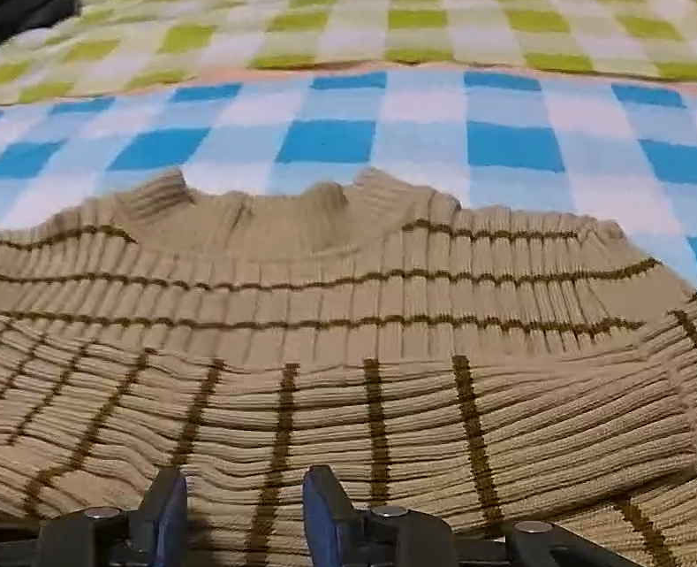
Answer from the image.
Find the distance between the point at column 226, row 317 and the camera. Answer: 25.8 centimeters, roughly.
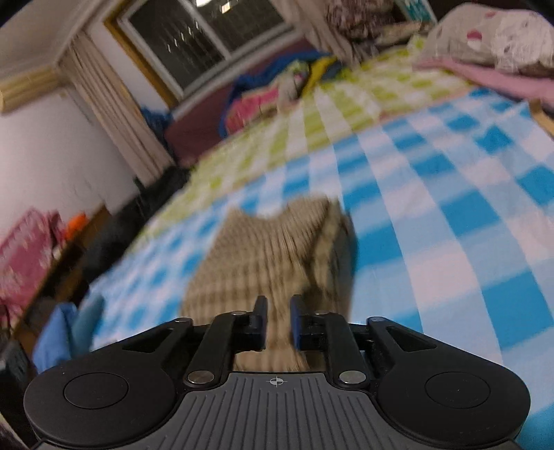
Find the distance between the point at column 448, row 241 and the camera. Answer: 20.1 centimeters, roughly.
